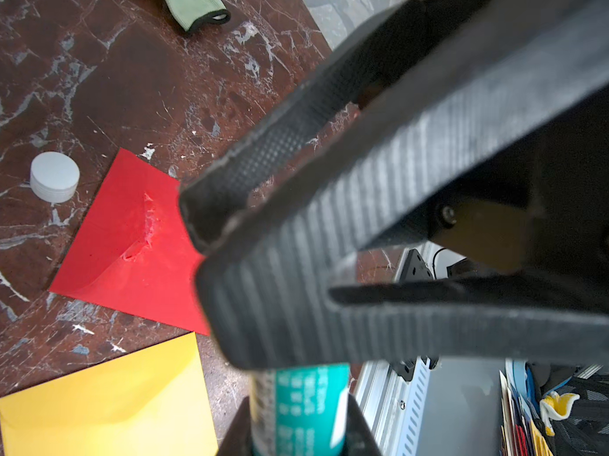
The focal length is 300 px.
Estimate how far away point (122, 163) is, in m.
0.23
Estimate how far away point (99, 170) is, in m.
0.22
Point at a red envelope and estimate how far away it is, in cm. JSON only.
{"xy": [134, 254], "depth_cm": 21.6}
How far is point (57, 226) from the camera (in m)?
0.19
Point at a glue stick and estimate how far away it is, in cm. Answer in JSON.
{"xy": [300, 418], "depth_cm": 5.8}
